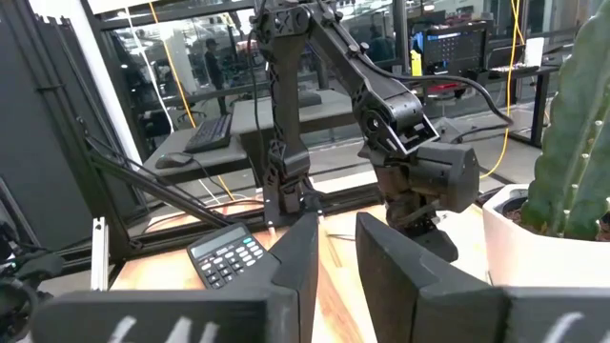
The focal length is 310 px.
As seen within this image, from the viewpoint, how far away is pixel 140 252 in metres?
0.637

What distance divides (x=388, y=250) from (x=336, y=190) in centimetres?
71.3

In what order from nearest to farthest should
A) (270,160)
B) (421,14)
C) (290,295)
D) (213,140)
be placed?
(290,295) → (270,160) → (213,140) → (421,14)

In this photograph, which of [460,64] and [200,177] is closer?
[200,177]

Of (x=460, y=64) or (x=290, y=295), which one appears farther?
(x=460, y=64)

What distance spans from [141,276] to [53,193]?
2.553m

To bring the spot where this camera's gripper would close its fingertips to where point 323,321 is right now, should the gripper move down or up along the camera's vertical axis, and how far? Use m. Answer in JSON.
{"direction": "down", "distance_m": 0.188}

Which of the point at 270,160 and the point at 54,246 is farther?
the point at 54,246

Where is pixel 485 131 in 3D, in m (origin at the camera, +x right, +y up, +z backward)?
(1.964, 0.454, -3.454)

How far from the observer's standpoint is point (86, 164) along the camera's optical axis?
1.819 feet

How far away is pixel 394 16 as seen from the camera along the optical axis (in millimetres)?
3398

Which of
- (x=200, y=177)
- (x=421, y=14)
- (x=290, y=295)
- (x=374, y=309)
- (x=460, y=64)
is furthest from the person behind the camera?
(x=421, y=14)

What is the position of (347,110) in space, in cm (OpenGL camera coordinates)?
(12.1, 20.4, -102.9)

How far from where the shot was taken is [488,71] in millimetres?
2256

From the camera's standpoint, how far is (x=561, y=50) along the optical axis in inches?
93.21

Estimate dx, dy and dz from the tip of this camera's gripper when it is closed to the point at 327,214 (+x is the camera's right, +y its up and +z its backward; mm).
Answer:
(26, -78, -577)

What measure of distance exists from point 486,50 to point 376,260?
8.760 ft

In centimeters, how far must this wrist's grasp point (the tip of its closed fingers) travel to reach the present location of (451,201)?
29.5

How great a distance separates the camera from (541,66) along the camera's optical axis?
2375 millimetres

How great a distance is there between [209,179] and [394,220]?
0.702 m

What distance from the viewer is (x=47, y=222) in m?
2.388

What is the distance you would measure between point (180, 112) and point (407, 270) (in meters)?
3.874

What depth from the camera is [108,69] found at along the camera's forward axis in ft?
10.377

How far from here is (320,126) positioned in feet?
3.313

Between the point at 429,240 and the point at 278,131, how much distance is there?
32.5 centimetres

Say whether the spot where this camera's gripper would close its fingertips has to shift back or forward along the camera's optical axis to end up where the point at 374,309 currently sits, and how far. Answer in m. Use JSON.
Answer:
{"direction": "back", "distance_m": 0.024}

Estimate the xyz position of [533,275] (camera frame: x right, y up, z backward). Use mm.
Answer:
(234, -110, -322)
